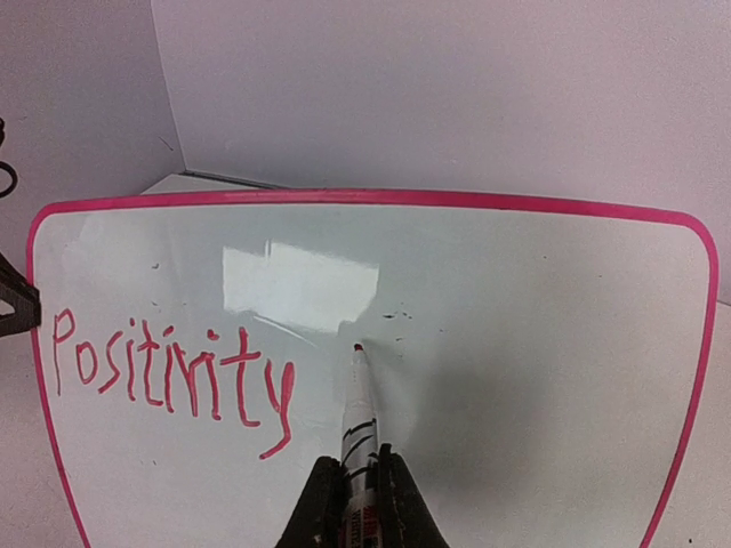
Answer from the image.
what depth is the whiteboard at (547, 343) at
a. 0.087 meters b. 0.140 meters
b
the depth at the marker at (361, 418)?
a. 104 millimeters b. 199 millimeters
a
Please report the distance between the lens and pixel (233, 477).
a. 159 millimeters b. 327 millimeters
a
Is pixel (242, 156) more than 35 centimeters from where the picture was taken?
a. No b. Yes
b
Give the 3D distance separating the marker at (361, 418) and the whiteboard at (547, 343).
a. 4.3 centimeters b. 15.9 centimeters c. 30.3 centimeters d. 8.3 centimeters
d
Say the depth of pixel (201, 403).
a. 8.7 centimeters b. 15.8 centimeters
b
